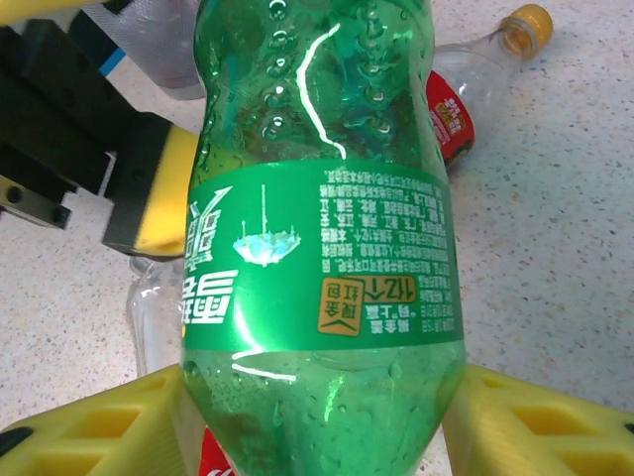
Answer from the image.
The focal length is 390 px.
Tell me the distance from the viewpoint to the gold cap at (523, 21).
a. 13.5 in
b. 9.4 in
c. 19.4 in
b
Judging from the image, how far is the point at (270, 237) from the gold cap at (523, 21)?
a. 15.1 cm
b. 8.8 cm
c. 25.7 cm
c
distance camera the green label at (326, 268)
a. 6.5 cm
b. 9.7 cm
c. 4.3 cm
a
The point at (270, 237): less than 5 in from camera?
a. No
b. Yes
b
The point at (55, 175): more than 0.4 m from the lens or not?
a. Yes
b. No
b
